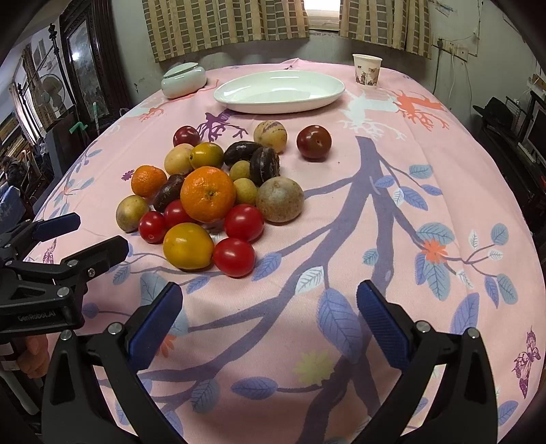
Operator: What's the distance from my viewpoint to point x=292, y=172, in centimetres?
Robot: approximately 22.1 cm
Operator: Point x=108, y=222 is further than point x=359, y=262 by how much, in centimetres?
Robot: approximately 6.0 cm
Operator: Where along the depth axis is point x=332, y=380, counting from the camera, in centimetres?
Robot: approximately 9.7 cm
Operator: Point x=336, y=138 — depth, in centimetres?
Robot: approximately 25.5 cm
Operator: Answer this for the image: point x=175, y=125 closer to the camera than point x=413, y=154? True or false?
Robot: false
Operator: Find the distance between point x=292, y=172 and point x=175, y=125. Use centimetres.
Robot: approximately 26.9 cm
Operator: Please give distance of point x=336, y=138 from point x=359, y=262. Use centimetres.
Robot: approximately 17.9 cm
